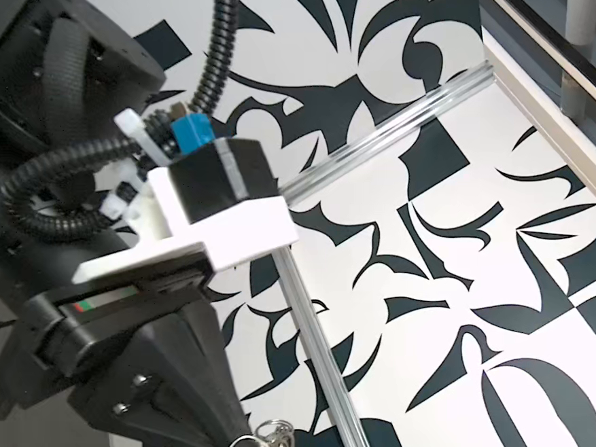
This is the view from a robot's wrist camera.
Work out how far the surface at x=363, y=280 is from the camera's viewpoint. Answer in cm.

82.4

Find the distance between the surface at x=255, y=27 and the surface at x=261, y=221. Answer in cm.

64.3

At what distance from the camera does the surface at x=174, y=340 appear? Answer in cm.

22.5

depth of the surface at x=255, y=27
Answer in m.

0.769

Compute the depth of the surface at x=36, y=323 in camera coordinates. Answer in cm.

19.9

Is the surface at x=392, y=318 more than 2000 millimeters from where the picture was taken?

no

